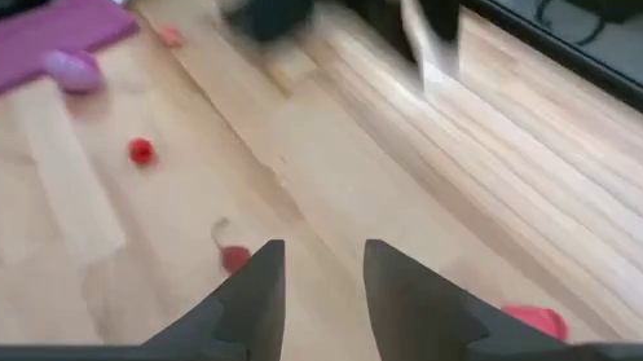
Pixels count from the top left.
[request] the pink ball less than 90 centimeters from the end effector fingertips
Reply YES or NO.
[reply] YES
